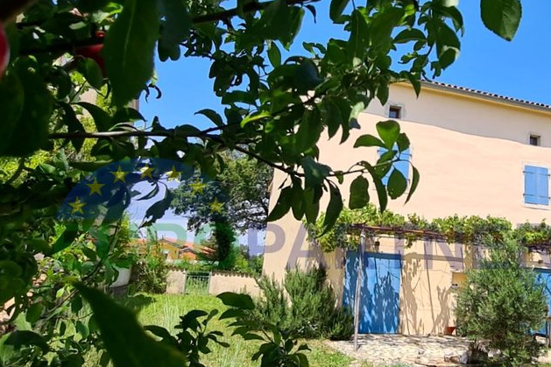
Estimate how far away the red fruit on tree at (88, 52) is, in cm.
70.3
